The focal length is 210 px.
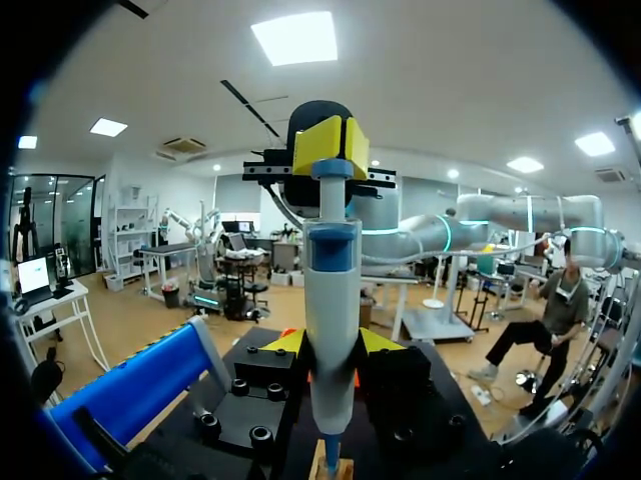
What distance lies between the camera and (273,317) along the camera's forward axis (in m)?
2.471

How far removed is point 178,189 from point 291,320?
4461mm

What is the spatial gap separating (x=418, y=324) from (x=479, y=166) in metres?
3.407

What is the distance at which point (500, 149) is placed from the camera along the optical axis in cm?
230.1

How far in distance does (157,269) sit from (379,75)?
5143 millimetres

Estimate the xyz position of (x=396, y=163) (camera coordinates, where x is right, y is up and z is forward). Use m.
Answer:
(1.376, 1.832, 4.076)

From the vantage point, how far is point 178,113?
1.805m

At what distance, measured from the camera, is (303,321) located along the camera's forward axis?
7.980ft

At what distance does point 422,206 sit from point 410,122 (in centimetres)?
313.2

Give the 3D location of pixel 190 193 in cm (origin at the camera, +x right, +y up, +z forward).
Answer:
(-374.9, 152.6, 466.7)

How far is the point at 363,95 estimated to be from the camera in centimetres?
187.8

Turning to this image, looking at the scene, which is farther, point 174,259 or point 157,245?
point 174,259

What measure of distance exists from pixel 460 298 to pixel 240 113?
399.1 centimetres

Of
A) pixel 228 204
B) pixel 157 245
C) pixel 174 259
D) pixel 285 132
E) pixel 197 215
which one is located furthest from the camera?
pixel 228 204

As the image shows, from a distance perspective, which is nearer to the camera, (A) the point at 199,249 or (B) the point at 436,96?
(B) the point at 436,96

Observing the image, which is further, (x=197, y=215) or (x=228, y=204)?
(x=228, y=204)

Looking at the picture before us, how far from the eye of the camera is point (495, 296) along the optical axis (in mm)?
3355

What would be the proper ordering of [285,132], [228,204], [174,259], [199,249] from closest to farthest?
[199,249], [285,132], [174,259], [228,204]

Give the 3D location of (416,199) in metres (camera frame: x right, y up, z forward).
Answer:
(2.229, 1.329, 5.141)

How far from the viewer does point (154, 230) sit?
11.351ft

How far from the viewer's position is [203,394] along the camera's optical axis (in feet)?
1.172

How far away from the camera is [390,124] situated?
99.76 inches

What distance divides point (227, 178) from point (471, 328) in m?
6.587
